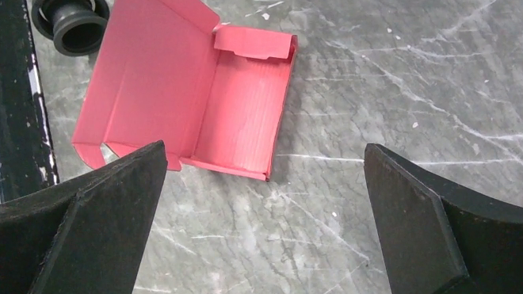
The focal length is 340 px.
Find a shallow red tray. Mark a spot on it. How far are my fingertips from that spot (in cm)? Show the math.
Where the fingertips would meet: pixel (264, 152), depth ≈ 14.9 cm
Shallow red tray: pixel (191, 75), depth ≈ 31.0 cm
Forward = object depth − fingertip depth = 31.0 − 14.9 = 16.1 cm
Right of the fingertips ≈ -7.2 cm
Down from the fingertips ≈ -4.9 cm
Total distance = √(forward² + right² + down²) = √(16.1² + (-7.2)² + (-4.9)²) = 18.3 cm
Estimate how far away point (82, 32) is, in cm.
35.0
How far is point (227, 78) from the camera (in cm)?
34.1
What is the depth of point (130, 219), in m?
0.11
